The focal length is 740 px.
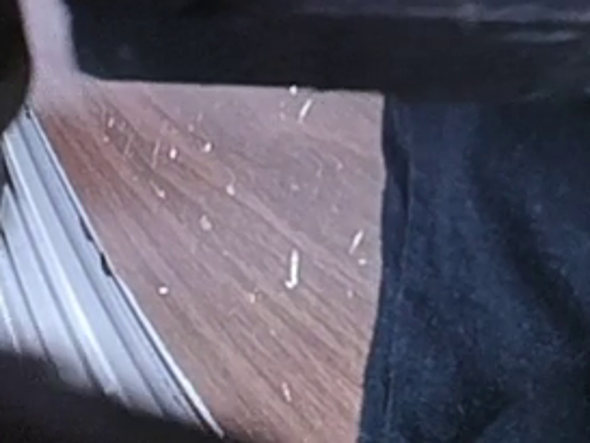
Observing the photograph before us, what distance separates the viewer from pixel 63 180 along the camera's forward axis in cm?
28.7

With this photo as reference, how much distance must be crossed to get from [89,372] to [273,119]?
0.14 meters

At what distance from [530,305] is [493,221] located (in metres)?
0.01

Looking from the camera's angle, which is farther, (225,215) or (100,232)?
(100,232)

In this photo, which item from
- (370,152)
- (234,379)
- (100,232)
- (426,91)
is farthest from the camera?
(100,232)

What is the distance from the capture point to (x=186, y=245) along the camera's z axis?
0.19 metres

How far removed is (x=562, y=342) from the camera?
97 millimetres

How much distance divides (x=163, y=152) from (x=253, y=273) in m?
0.06

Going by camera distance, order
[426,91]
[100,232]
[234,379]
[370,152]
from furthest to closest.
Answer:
[100,232], [234,379], [370,152], [426,91]

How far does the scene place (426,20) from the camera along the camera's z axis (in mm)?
65

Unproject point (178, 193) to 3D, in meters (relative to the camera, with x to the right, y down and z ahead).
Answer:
(-0.032, -0.007, 0.199)

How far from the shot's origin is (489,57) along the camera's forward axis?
0.07 meters

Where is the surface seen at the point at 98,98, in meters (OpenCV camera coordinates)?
(-0.072, -0.042, 0.258)

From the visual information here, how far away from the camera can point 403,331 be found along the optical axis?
0.12m

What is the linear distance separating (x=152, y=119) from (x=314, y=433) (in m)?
0.11

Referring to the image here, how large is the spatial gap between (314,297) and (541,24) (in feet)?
0.31

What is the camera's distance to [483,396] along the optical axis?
4.20 inches

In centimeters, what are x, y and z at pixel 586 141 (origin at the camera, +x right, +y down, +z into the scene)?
(3.8, -1.0, 9.1)

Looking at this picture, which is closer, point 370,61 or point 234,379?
point 370,61

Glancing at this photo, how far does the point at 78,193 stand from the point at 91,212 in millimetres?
18

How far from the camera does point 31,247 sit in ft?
1.07

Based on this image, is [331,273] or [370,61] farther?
[331,273]

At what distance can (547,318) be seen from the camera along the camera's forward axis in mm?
98
